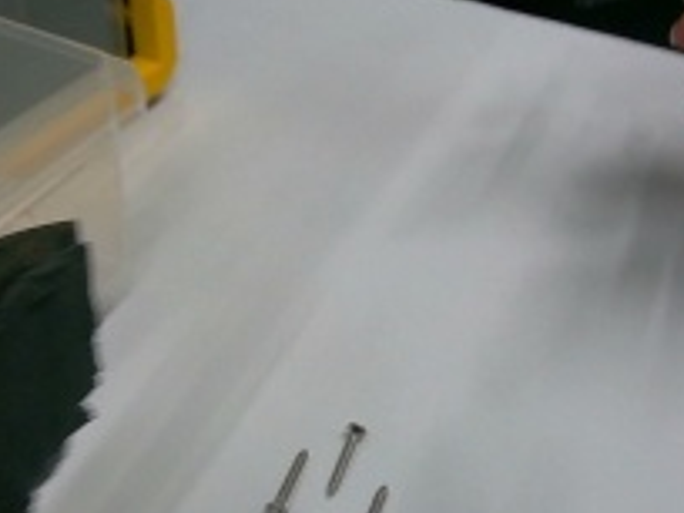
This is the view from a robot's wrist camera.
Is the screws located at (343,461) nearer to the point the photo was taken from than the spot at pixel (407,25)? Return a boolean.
True
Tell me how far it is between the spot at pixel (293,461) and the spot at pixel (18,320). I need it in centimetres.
About 17.3 centimeters.
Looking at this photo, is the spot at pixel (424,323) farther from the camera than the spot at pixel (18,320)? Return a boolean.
True
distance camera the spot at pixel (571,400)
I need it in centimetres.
About 25.8 centimeters.
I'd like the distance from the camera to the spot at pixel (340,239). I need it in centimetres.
About 31.2 centimeters.
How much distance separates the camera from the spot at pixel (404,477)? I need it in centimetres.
About 23.3 centimeters.
